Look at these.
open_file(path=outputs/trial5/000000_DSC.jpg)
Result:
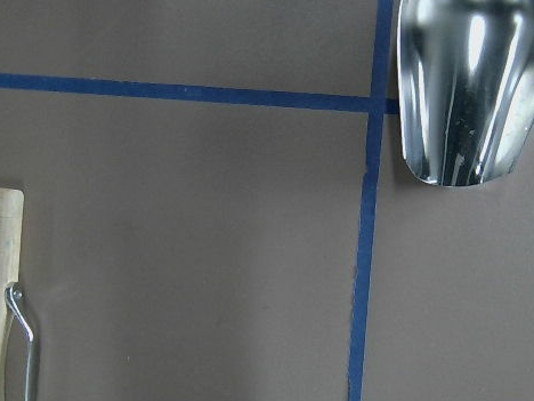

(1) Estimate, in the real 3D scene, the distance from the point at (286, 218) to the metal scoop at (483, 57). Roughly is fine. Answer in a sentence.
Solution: They're about 15 centimeters apart.
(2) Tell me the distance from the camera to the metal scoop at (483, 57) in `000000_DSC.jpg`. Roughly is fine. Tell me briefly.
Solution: 31 centimeters, roughly.
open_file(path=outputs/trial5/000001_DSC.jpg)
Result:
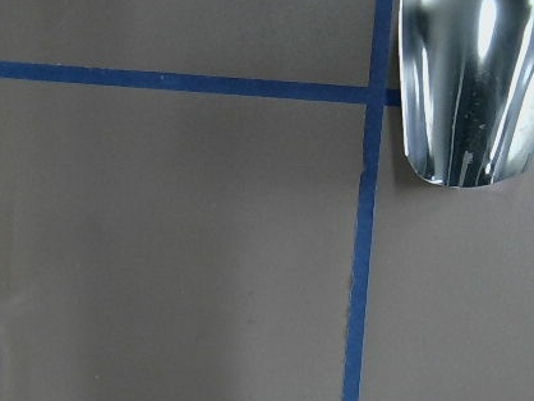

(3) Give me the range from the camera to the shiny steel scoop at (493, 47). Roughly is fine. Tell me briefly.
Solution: Roughly 31 centimeters.
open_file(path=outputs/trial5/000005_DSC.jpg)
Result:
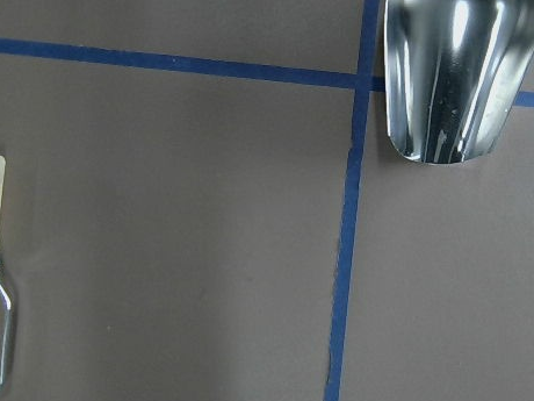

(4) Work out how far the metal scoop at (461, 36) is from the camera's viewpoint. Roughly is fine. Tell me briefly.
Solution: Somewhere near 32 centimeters.
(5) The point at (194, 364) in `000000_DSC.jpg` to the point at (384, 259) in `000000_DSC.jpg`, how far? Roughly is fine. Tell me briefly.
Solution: Around 14 centimeters, point to point.
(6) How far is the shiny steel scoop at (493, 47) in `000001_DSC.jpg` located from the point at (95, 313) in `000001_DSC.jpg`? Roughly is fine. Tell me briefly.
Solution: Around 27 centimeters, point to point.
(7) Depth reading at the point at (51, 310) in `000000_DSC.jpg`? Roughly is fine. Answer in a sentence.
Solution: It's 35 centimeters away.
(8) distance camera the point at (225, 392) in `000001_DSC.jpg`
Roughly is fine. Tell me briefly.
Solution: 34 centimeters from the camera.
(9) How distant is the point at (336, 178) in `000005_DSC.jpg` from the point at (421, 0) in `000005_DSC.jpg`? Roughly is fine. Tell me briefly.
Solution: About 12 centimeters.
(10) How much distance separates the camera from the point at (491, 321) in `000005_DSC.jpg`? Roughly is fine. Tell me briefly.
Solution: Looks like 35 centimeters.
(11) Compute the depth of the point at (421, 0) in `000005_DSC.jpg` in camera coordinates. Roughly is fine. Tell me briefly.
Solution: Close to 32 centimeters.
